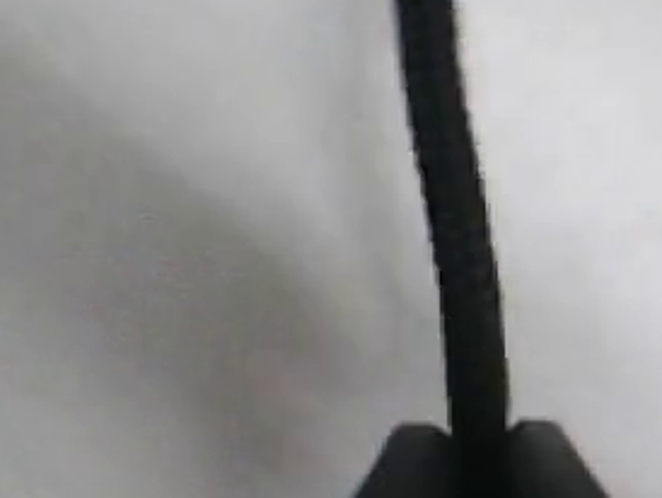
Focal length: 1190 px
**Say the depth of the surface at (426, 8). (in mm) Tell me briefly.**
138 mm, roughly.

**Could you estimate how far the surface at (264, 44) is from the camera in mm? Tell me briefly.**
I'd say 151 mm.

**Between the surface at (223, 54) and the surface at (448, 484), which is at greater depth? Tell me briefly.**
The surface at (223, 54) is more distant.

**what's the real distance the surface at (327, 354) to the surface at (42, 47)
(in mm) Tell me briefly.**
54 mm

